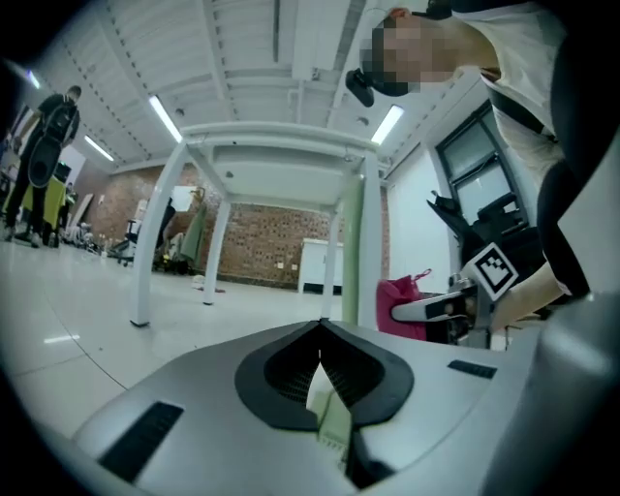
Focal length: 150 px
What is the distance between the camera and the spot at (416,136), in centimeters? roughly 195.9 centimeters
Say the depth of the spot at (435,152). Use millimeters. roughly 1859 millimeters
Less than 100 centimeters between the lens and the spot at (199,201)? no
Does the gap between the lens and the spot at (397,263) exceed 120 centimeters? yes
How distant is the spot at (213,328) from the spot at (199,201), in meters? roughly 2.580 meters
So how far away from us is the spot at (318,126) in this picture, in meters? roughly 2.191 meters
